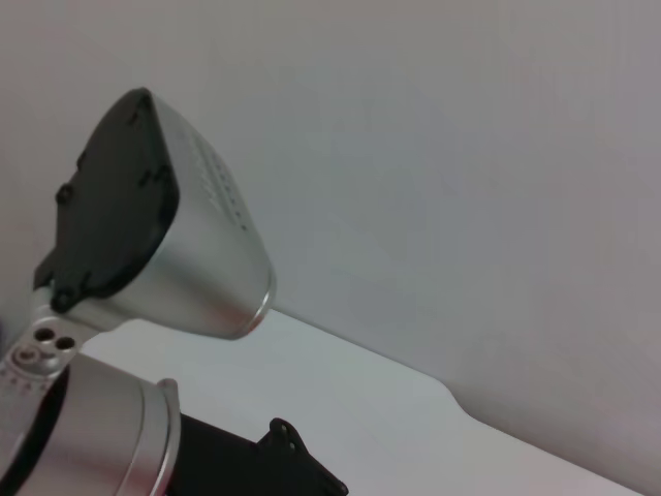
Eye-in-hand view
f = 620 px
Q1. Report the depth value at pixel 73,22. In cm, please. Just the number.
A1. 69.3

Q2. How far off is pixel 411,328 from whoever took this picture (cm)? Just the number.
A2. 56.5

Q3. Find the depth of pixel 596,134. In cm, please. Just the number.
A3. 38.4

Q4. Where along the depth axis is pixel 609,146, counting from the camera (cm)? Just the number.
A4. 38.1

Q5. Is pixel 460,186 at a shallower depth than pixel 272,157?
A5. Yes.

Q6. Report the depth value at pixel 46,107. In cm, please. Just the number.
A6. 81.9

